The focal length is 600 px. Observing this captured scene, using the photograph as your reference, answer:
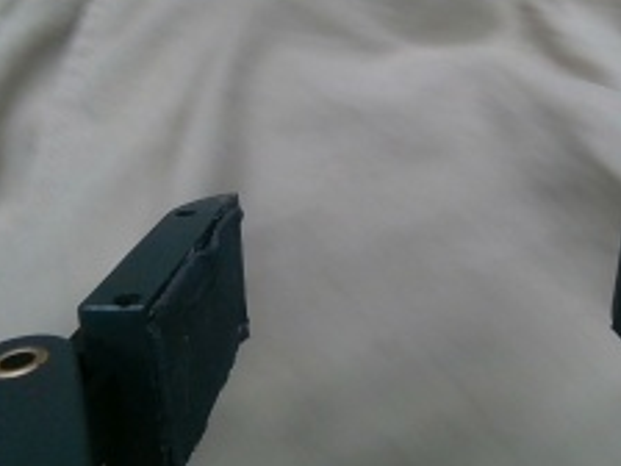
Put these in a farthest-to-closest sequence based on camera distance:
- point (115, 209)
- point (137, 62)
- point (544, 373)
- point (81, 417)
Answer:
1. point (137, 62)
2. point (115, 209)
3. point (544, 373)
4. point (81, 417)

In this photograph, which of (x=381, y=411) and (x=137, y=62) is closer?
(x=381, y=411)

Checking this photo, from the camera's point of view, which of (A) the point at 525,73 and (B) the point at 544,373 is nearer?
(B) the point at 544,373

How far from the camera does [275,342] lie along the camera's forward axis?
0.135 metres

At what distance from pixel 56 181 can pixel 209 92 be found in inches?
1.81

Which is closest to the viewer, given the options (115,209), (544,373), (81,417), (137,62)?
(81,417)

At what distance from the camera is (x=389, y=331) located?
0.439ft

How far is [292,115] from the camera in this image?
0.164 metres

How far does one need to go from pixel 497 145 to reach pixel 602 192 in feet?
0.095

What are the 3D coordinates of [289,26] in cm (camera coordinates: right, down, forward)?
(-0.6, -6.2, 18.0)

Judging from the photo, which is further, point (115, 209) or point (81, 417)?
point (115, 209)

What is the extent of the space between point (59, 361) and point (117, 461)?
0.051 feet

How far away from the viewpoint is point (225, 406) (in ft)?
0.426

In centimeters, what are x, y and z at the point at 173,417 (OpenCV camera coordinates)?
(-1.6, 2.2, 7.4)

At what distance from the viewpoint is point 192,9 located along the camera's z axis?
0.614 feet

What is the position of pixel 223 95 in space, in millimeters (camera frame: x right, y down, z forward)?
(-24, -38, 170)

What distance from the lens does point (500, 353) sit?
0.423ft

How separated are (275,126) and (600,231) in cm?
8.7

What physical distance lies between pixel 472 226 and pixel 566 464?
0.183 ft

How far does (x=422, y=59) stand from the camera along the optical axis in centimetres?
17.0

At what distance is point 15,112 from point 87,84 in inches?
0.80

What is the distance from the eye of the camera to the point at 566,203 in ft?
0.468

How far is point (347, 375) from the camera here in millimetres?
130
